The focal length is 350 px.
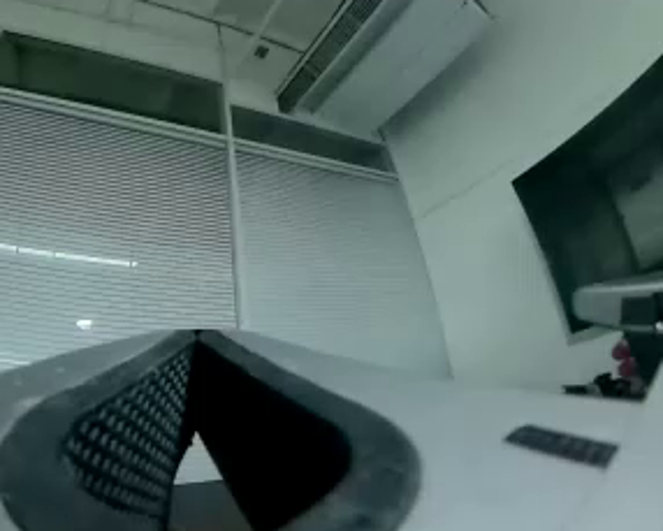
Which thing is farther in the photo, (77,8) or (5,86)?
(77,8)

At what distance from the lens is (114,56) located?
1.300m

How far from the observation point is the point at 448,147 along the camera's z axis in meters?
2.202

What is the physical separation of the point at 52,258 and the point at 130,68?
43.19 inches

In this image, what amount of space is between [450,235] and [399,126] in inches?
34.08

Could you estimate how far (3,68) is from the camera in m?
0.908

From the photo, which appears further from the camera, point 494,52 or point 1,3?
point 494,52

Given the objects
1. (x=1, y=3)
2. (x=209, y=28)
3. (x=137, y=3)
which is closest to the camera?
(x=1, y=3)

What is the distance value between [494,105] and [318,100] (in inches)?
41.07

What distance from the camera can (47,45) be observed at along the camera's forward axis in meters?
1.065

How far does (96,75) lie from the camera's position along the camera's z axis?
1.232 m

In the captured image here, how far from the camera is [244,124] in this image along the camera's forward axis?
175.9 centimetres

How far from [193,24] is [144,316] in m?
1.839

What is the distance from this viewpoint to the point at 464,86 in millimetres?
2089

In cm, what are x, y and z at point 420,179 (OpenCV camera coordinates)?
(59.5, -53.0, 235.2)

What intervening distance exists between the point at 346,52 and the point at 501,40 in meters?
0.983

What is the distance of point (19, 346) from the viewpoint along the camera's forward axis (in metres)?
0.846

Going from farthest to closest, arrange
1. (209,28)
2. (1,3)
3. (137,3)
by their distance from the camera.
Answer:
(209,28)
(137,3)
(1,3)

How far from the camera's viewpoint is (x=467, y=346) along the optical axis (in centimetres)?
208.6

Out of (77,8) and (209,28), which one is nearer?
(77,8)

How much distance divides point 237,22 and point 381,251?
1788mm

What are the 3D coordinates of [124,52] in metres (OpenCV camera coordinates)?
(-1.025, -1.088, 1.351)

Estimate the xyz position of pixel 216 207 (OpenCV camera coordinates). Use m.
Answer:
(-0.496, -0.244, 1.491)
